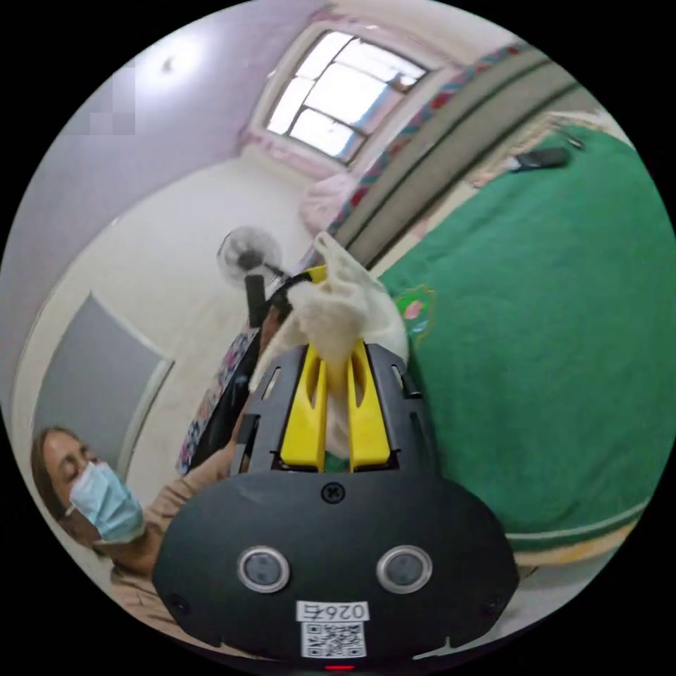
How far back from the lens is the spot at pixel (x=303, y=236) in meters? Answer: 2.31
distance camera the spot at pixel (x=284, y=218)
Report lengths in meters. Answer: 2.22
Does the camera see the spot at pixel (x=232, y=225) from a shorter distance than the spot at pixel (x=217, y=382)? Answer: Nope
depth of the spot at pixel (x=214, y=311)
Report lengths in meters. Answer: 1.61
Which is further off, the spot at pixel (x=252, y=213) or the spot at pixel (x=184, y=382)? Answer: spot at pixel (x=252, y=213)
